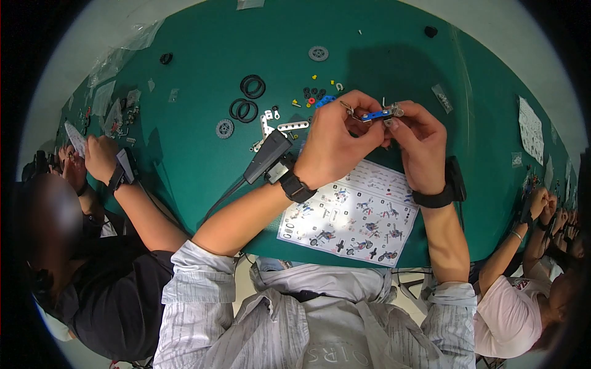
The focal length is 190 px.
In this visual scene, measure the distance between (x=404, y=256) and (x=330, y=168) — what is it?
0.240 m

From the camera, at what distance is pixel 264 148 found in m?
0.214

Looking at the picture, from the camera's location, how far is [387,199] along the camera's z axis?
30.0 centimetres

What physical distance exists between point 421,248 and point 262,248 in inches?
12.13

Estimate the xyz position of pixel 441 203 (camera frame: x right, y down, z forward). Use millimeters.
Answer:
(194, 10, 223)

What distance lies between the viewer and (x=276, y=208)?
24.8 centimetres

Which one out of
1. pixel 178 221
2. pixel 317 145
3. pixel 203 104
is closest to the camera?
pixel 317 145

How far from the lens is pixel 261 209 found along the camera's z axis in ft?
0.783

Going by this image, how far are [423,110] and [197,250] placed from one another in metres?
0.367

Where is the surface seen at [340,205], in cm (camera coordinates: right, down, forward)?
(5.4, 1.5, 30.3)

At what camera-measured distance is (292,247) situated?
1.090ft

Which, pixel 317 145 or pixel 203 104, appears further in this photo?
pixel 203 104

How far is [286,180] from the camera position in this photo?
0.223 m

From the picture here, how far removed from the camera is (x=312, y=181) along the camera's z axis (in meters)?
0.224

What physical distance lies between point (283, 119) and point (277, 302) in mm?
329

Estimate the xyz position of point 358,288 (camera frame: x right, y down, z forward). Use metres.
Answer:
(0.125, 0.221, 0.405)

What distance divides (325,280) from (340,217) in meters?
0.185

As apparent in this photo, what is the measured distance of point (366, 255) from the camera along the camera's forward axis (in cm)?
32.0

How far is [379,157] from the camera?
0.287m

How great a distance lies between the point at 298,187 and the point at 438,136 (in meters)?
0.191

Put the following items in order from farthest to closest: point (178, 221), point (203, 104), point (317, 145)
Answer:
point (178, 221) → point (203, 104) → point (317, 145)

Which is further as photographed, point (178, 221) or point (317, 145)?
point (178, 221)
